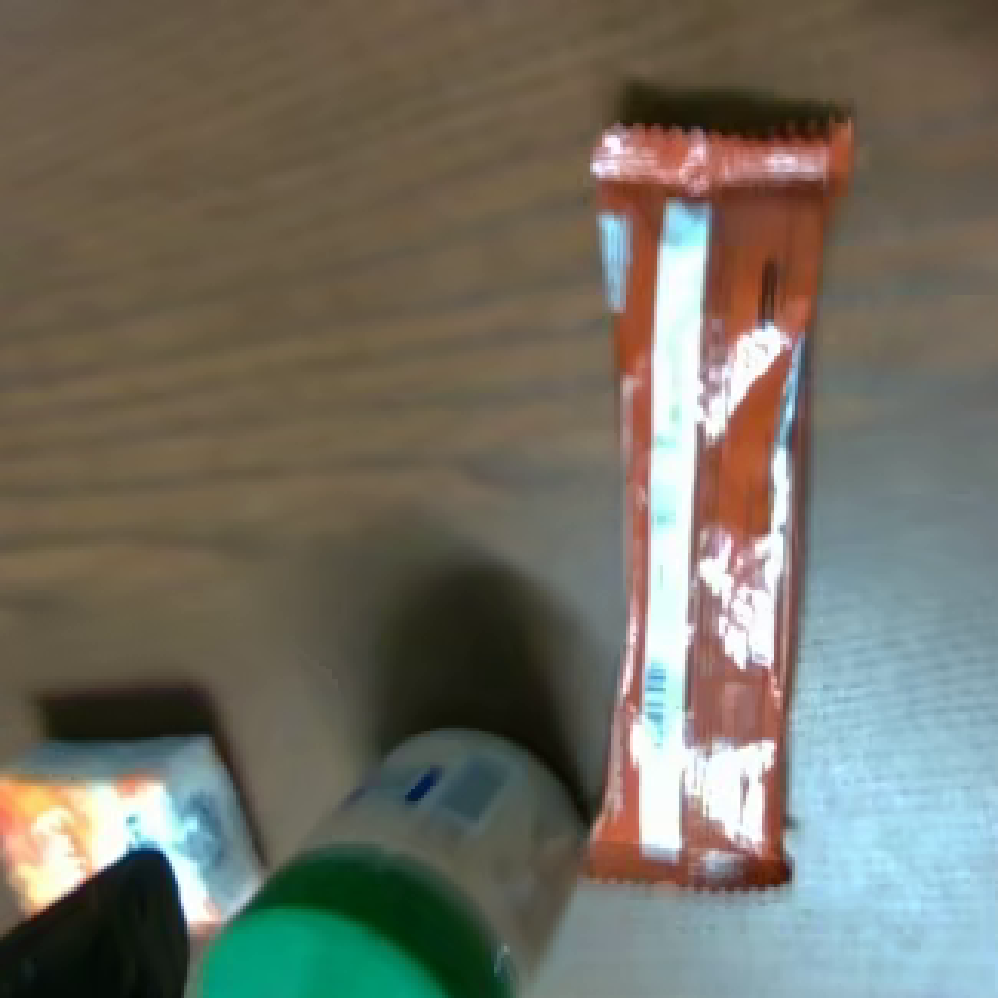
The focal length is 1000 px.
- the packet at [717, 201] left/right from fingers (cm; positive means left): -3
- the packet at [717, 201] ahead of fingertips along the approach axis (cm): 15
- the packet at [717, 201] vertical misalignment, end effector frame (cm; count up as positive): 5
